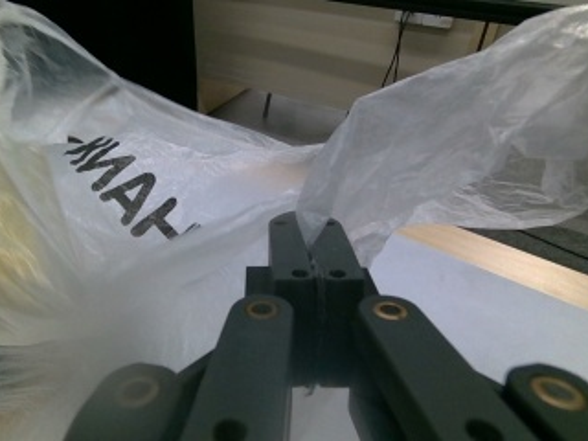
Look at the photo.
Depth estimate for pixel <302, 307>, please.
82 millimeters
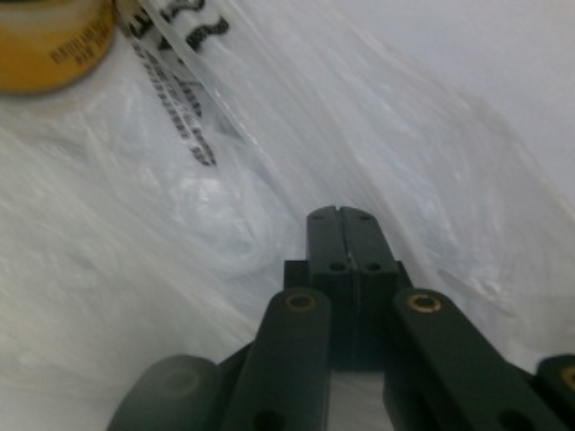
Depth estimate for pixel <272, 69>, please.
157 millimeters
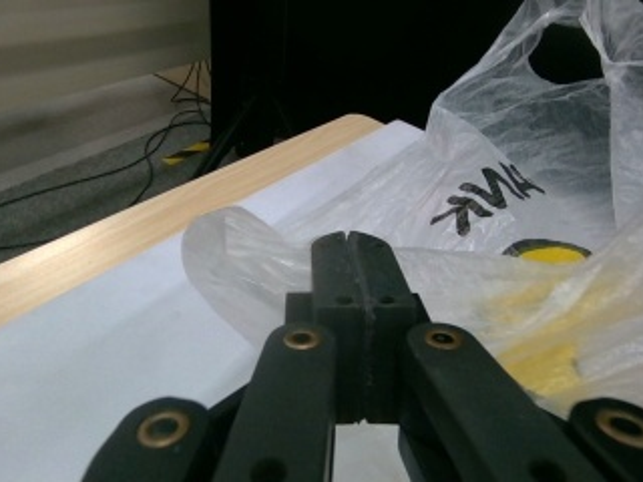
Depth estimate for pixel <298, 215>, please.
381 millimeters
